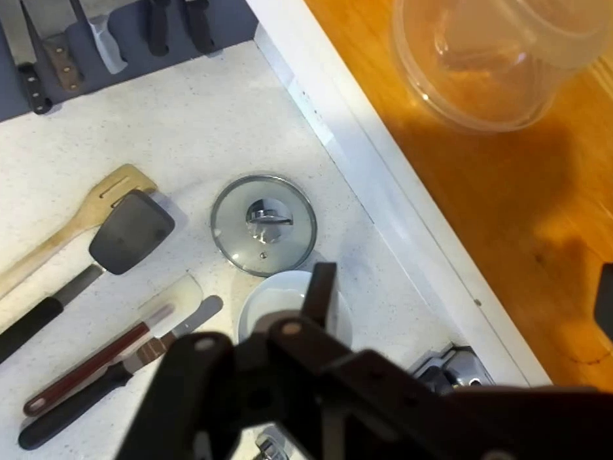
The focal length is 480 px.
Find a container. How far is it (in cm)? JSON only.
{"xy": [490, 43], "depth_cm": 24.4}
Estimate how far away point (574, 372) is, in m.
0.28
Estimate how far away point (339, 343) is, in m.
0.11
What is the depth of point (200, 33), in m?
0.75
